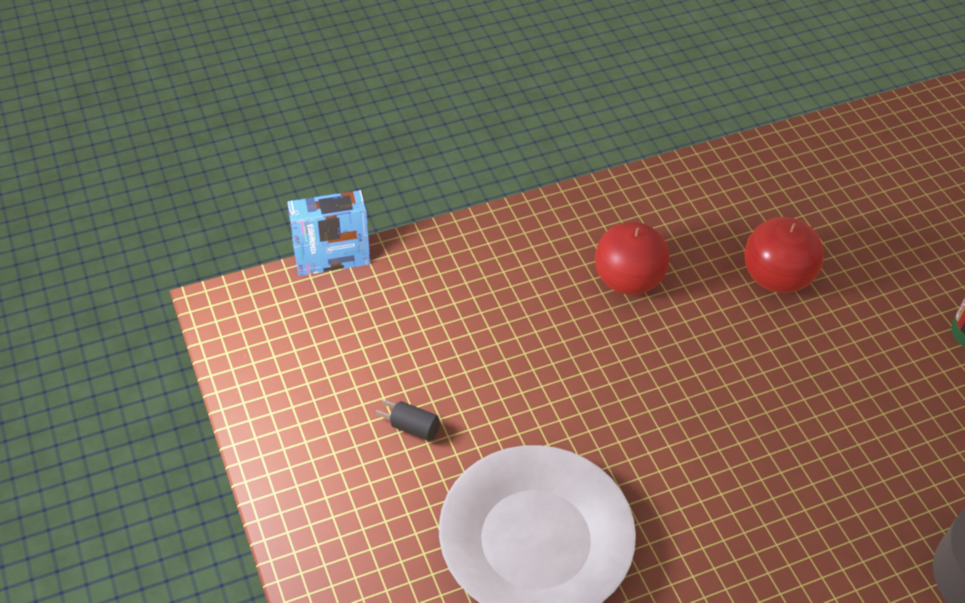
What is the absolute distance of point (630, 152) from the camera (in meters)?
2.608

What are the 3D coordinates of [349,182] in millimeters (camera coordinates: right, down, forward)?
(-274, -245, 2531)

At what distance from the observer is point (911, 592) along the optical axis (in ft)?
3.430

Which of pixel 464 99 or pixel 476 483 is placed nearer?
pixel 476 483

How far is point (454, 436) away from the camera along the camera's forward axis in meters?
1.132

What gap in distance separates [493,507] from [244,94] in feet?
5.936

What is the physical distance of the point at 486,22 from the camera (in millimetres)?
2866

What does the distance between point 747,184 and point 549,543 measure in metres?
0.498

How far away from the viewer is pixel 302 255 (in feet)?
4.015

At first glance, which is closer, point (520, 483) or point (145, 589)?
point (520, 483)

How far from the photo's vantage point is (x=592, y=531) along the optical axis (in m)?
1.069

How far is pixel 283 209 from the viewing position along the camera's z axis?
8.138 feet

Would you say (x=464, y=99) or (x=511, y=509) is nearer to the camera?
(x=511, y=509)

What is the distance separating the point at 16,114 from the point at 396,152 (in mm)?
822

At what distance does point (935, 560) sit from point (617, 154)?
1638 mm

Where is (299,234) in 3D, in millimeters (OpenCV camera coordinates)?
(-179, -65, 1199)

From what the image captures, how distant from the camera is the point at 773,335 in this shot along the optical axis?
1215mm
